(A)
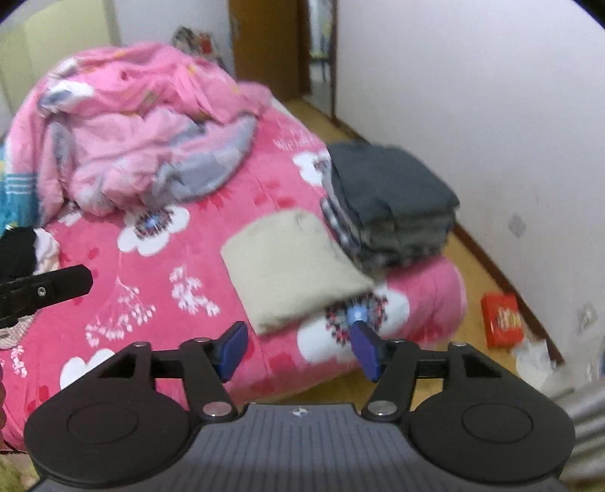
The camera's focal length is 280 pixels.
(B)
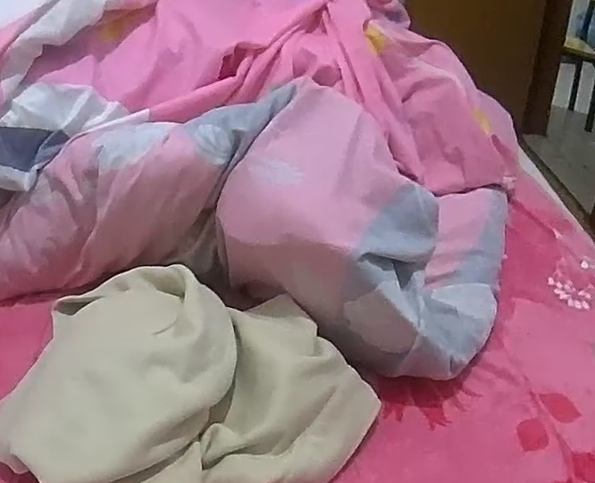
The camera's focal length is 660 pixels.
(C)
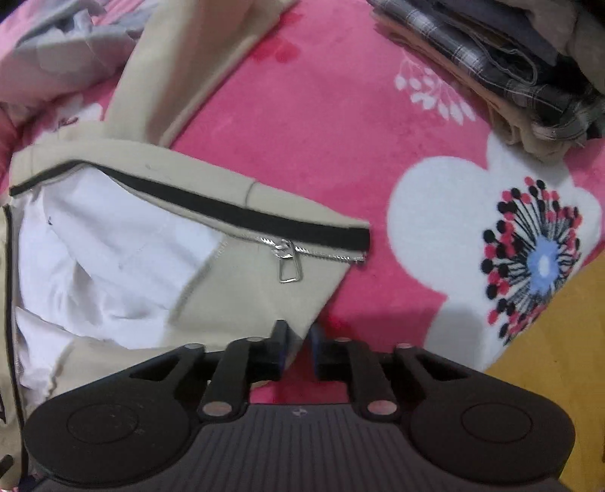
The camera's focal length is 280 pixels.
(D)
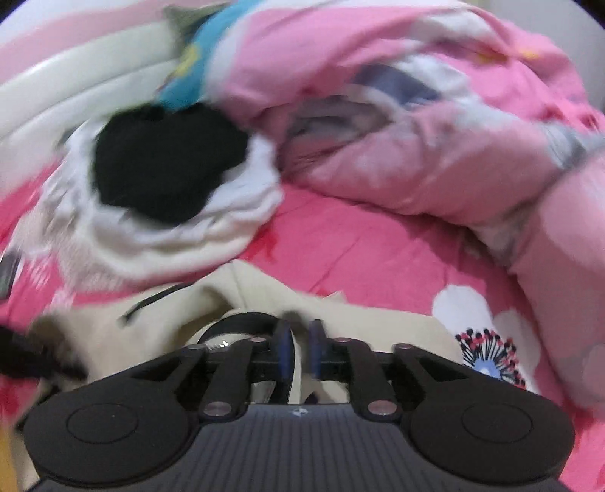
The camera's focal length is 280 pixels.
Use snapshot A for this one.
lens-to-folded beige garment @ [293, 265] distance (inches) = 22.1
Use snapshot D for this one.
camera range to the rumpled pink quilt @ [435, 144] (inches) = 12.8
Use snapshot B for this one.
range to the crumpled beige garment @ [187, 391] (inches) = 22.6
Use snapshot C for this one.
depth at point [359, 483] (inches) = 1.4
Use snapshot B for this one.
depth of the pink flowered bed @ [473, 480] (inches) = 25.3
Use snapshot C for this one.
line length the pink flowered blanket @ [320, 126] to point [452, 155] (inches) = 4.3
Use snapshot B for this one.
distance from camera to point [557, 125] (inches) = 137.5
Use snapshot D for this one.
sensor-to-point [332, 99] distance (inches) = 15.5
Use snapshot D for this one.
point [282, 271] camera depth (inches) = 14.7
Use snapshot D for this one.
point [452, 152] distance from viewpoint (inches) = 12.0
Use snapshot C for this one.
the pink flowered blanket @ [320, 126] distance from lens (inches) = 8.1
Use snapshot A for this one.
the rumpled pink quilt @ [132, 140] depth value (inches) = 32.6
